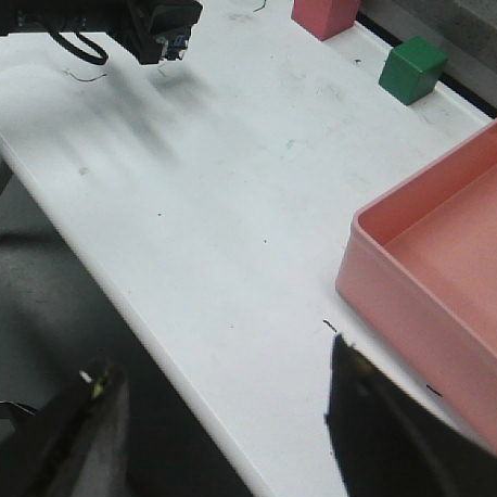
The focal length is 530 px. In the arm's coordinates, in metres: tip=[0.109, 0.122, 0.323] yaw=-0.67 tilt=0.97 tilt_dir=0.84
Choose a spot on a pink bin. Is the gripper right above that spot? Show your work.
Pink bin: pixel (453, 268)
Where the gripper would land: below the image
Error right in the image ≈ 0.240 m
Error up in the image ≈ 0.228 m
Image right, in the arm's axes = (cos(yaw), sin(yaw)) = (cos(-0.67), sin(-0.67)) = (0.784, -0.621)
Image up, in the arm's axes = (-sin(yaw), cos(yaw)) = (0.621, 0.784)
Move = error right × image right + error up × image up = 0.240 × (0.784, -0.621) + 0.228 × (0.621, 0.784) = (0.330, 0.030) m
New position = tip + move = (0.109, 0.122) + (0.330, 0.030) = (0.439, 0.152) m
Distance to move = √(0.330² + 0.030²) = 0.331 m
Lined up (within 0.02 m)? 0.331 ≥ 0.02, so no
